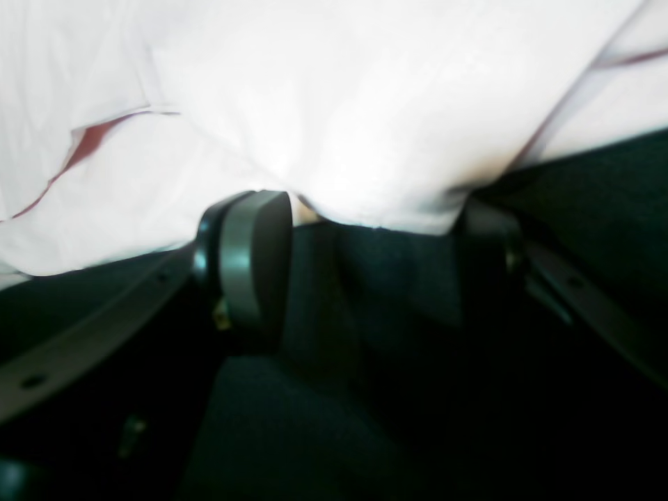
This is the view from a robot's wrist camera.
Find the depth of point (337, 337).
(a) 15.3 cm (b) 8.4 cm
a
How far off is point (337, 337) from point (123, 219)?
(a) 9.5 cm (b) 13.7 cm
b
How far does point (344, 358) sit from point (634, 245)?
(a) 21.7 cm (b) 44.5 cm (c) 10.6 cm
c
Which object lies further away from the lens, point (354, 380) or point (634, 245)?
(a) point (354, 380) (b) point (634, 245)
a
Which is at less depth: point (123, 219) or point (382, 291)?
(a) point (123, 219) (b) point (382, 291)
b
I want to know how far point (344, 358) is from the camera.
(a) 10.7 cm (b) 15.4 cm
b
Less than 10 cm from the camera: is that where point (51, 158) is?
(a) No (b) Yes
a
